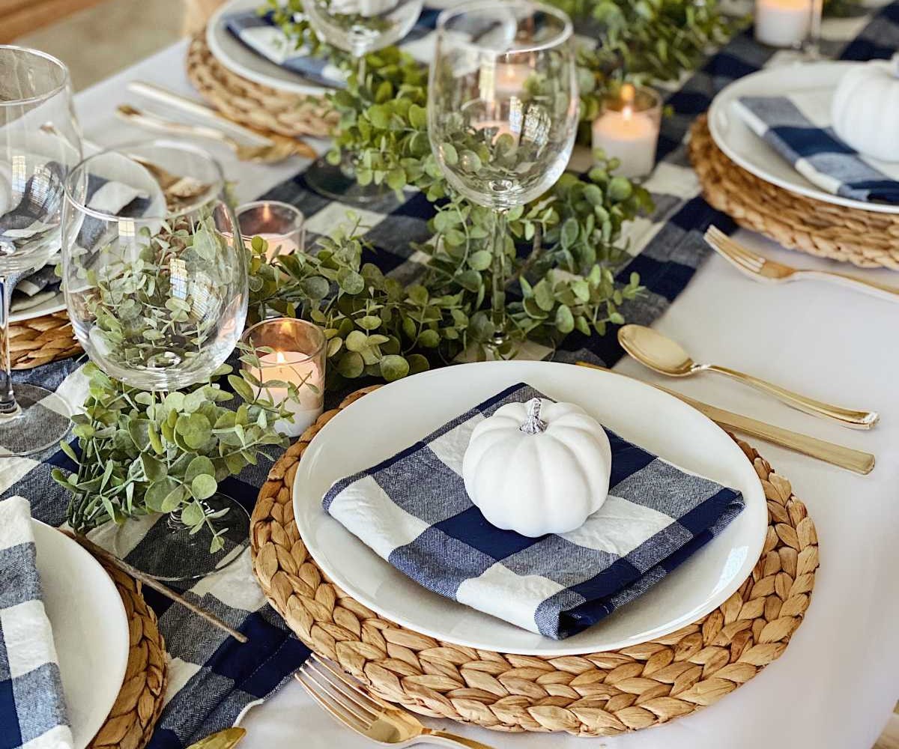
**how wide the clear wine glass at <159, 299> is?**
9.6 centimetres

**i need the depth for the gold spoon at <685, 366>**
112.8 centimetres

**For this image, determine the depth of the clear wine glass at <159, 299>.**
91.8 centimetres

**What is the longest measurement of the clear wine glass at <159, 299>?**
23.5 centimetres

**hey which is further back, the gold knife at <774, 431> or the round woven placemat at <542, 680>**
The gold knife

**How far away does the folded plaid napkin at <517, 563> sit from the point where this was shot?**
90.5 centimetres

